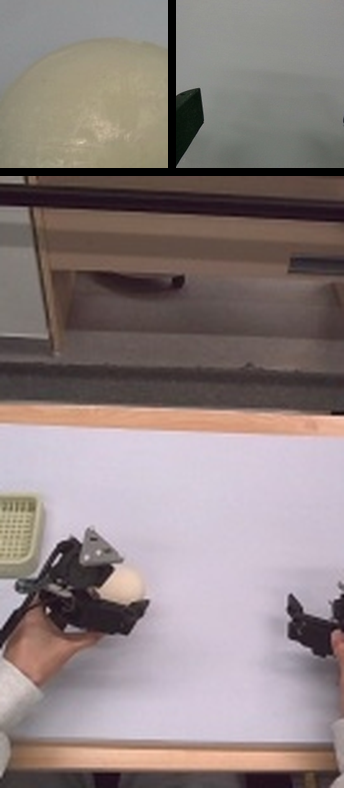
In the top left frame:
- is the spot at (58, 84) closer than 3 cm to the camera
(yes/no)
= No.
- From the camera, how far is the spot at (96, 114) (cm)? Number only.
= 7
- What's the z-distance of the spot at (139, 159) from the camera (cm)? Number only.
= 7
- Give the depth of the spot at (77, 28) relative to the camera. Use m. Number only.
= 0.19
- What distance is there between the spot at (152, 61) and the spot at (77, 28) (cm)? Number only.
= 11
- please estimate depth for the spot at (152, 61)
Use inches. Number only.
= 3
